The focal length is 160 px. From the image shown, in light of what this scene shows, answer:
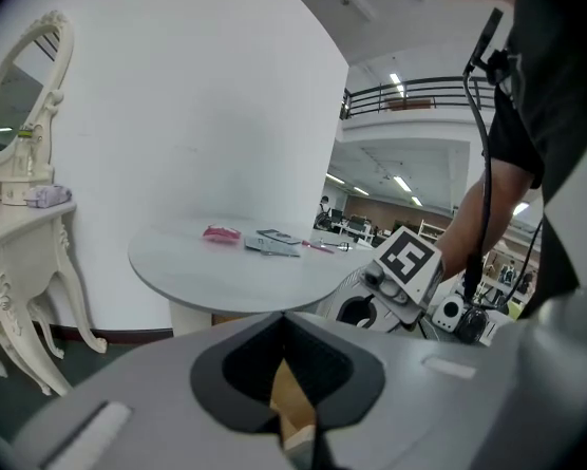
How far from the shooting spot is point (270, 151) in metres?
0.730

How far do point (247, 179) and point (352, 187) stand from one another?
573.2 centimetres

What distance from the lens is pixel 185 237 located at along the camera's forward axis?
341 mm

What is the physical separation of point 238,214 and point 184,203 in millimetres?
247

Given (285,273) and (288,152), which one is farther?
(288,152)

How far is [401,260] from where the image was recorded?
17.8 cm

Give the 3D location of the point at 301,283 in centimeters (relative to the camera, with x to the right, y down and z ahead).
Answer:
(1.5, 8.9, 28.5)

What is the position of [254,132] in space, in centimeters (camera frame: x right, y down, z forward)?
(-17.2, -47.5, 65.2)

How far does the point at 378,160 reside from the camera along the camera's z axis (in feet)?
11.850

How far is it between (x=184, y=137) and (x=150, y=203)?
0.951ft

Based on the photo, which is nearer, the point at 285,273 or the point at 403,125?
the point at 285,273

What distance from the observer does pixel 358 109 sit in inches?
115.15

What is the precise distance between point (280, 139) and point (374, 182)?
17.634 feet

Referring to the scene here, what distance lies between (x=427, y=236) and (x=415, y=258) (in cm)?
686.2

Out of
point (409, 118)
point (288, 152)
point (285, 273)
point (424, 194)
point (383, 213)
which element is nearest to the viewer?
point (285, 273)

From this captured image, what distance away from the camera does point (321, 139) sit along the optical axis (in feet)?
2.919

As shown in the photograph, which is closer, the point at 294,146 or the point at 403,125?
the point at 294,146

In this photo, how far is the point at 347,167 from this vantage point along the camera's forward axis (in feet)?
15.236

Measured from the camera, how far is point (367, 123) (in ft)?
7.791

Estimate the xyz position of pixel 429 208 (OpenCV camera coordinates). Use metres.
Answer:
(4.984, -0.985, 4.903)

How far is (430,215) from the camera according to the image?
492.0 cm

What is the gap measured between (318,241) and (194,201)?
0.538 metres

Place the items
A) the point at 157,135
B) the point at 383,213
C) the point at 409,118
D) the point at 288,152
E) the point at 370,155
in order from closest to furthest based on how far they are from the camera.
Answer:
1. the point at 157,135
2. the point at 288,152
3. the point at 409,118
4. the point at 370,155
5. the point at 383,213
